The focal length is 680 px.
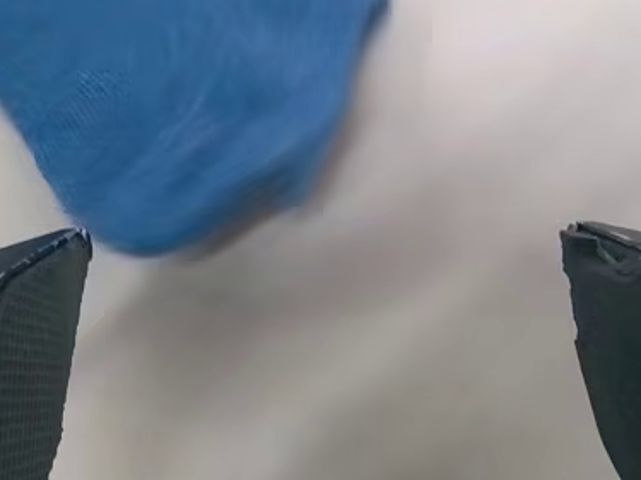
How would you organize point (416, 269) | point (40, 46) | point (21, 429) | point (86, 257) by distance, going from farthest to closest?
point (40, 46) → point (416, 269) → point (86, 257) → point (21, 429)

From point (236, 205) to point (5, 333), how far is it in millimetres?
74

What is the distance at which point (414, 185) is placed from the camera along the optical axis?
14.1 cm

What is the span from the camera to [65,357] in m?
0.089

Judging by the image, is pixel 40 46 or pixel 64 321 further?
pixel 40 46

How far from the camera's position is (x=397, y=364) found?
11.9 cm

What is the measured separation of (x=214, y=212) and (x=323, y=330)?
0.111 feet

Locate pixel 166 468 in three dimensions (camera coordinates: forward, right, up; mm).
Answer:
(107, -24, -36)

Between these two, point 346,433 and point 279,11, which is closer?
point 346,433

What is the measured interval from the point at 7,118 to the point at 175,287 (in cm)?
6.7

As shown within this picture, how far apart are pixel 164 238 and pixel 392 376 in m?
0.053

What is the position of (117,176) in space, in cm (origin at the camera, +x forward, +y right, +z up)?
(14.2, -4.4, 1.4)

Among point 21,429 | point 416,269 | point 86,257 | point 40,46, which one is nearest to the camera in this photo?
point 21,429

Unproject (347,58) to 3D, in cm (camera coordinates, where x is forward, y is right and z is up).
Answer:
(15.3, 0.6, 4.2)

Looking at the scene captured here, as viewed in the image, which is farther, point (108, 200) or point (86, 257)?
point (108, 200)

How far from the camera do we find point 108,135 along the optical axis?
0.147 meters

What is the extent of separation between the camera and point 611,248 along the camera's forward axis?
0.302 feet

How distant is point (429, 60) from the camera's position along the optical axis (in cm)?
15.4

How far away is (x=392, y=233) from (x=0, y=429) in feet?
0.279

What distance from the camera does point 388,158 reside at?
0.144 m

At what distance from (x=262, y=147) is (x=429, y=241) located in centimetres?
4.0

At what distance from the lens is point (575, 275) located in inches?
3.92

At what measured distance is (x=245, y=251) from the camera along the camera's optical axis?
136 mm
